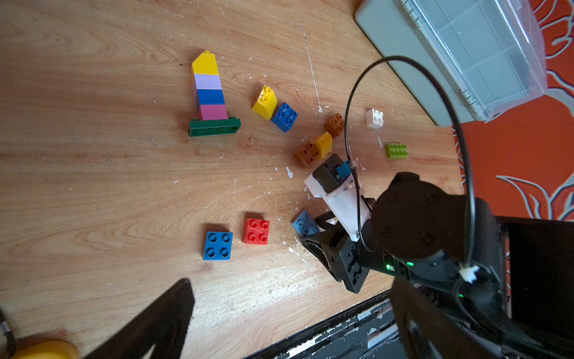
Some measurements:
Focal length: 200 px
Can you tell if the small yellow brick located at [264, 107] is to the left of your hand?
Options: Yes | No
Yes
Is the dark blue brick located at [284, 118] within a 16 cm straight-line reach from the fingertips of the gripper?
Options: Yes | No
No
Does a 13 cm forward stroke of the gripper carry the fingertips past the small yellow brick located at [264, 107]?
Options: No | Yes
No
